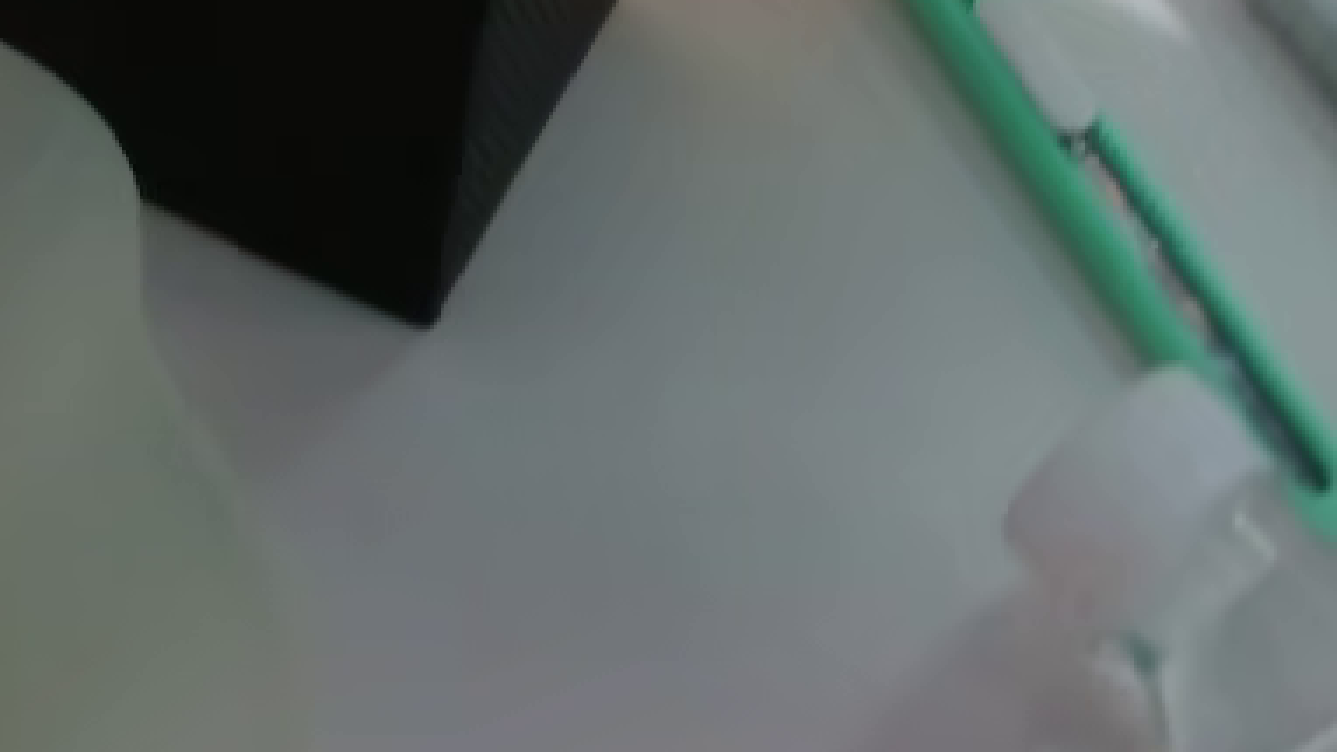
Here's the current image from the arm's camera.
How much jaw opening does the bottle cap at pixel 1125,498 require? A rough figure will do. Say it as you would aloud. Nineteen millimetres.
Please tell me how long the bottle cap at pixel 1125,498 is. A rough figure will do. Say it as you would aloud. Thirty-two millimetres.
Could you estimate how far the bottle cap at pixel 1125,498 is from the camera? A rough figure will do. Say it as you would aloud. Two hundred sixty-four millimetres.
